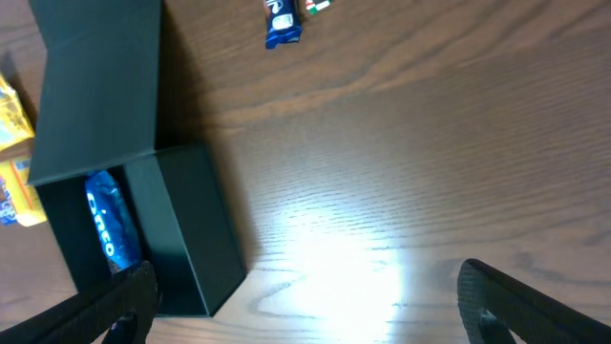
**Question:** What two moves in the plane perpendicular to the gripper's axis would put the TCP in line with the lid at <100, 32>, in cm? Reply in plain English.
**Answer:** To center the lid at <100, 32> on the tool axis, the gripper moves 24.9 cm to the left and 6.8 cm up.

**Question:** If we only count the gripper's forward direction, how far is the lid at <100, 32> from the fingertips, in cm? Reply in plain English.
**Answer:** The forward distance from the fingertips along the gripper's axis to the lid at <100, 32> is 33.7 cm.

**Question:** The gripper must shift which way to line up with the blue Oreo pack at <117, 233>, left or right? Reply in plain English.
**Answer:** Compared with the jaws, the blue Oreo pack at <117, 233> is off to the left.

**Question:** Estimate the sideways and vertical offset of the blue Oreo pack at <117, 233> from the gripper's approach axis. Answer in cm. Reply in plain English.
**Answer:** The in-plane displacement from the gripper axis to the blue Oreo pack at <117, 233> amounts to 24.2 cm to the left and 16.9 cm down.

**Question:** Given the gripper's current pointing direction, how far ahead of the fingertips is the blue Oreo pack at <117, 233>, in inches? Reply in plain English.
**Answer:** The forward offset of the blue Oreo pack at <117, 233> from the gripper's fingertips along the gripper's axis is 10.1 in.

